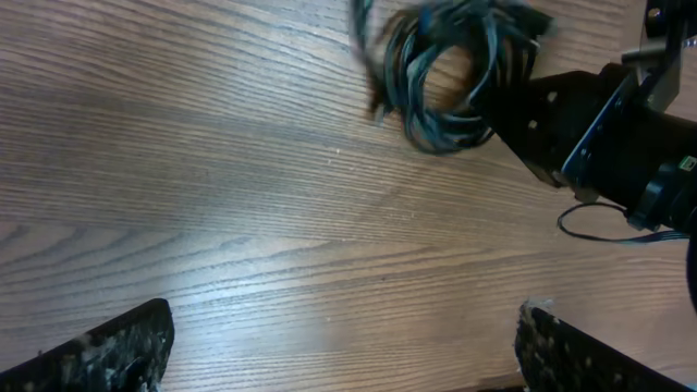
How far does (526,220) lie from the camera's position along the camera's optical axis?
0.382 m

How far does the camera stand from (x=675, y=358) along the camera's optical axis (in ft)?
2.031

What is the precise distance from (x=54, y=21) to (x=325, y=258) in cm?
24.2

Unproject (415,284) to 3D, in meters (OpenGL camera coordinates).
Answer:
(0.067, -0.089, -0.359)

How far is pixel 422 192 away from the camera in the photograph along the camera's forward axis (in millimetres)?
324

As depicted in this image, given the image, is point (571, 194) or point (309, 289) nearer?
point (309, 289)

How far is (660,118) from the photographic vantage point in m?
0.192

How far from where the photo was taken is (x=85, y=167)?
0.230 m

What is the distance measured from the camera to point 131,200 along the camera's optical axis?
0.245 meters

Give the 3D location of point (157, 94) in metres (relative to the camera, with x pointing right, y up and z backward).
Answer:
(-0.126, 0.067, -0.230)

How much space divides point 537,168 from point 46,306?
0.349 metres

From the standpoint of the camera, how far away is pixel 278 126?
262 mm

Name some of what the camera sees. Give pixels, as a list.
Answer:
- cables (447, 75)

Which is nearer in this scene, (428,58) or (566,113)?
(566,113)

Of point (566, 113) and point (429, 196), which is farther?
point (429, 196)

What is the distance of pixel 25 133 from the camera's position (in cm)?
21.3

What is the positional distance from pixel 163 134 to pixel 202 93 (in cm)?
3.8

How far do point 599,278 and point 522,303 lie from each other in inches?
5.05
